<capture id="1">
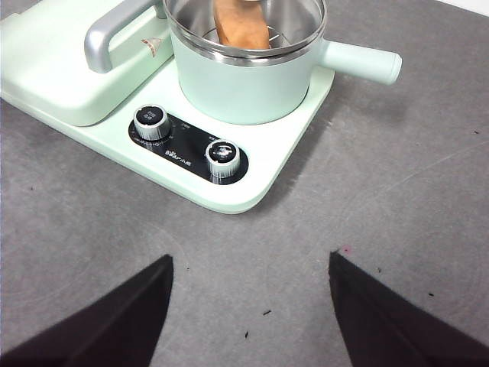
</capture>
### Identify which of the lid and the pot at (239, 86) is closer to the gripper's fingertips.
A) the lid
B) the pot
B)

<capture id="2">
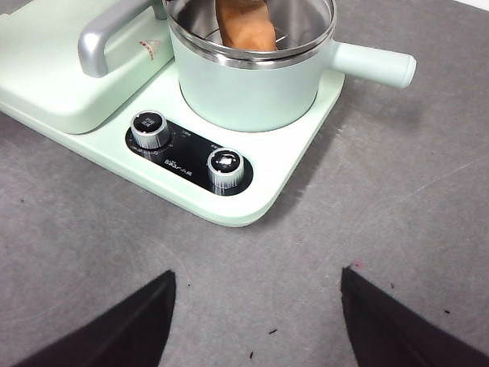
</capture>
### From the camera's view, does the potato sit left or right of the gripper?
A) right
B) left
B)

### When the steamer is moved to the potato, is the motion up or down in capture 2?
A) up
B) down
A)

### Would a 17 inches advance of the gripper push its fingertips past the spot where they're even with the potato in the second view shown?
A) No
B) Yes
B)

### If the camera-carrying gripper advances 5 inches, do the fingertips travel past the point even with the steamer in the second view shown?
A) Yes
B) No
B)

